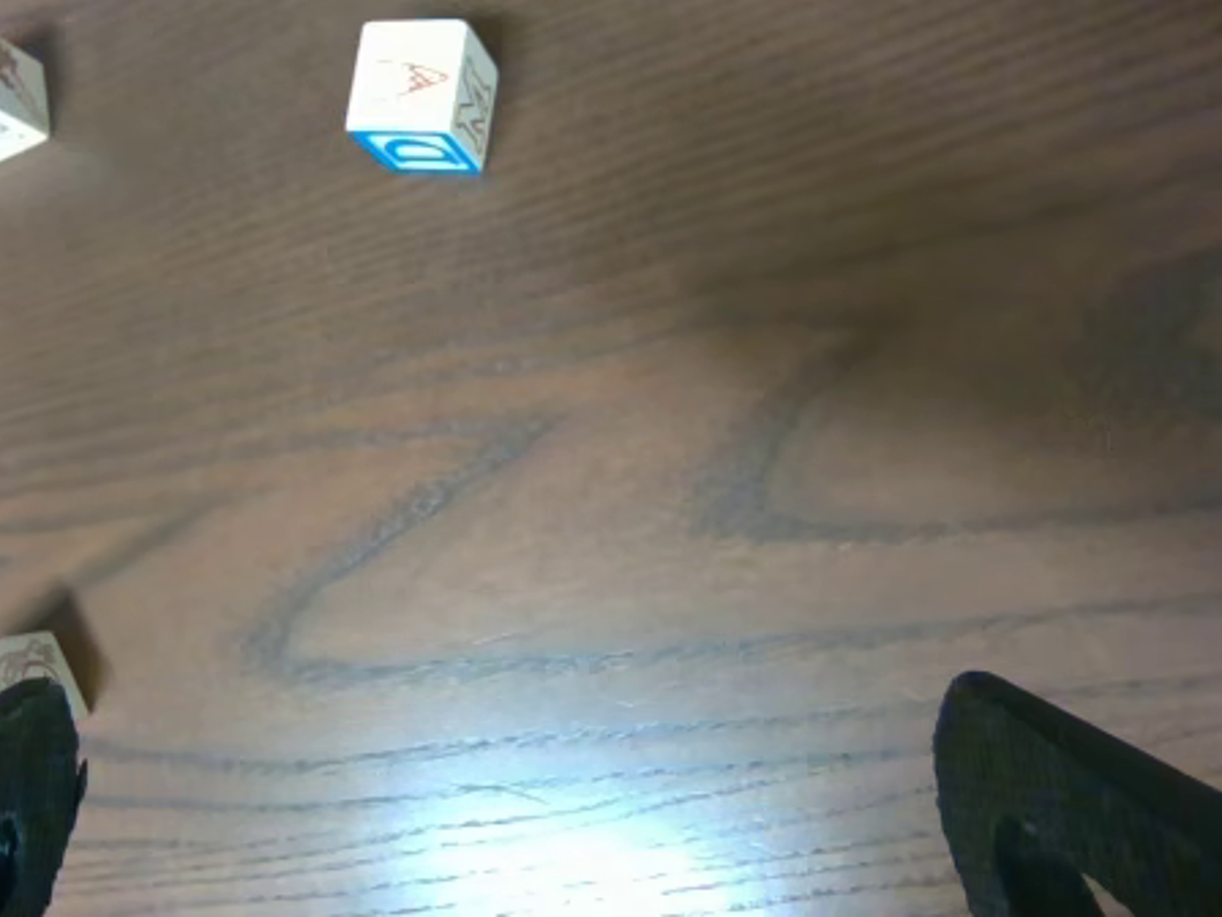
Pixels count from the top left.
Q1. How wide should I open the fingers to get around the white block @ (426, 69)? Use millimeters.
A1. Approximately 38 mm.

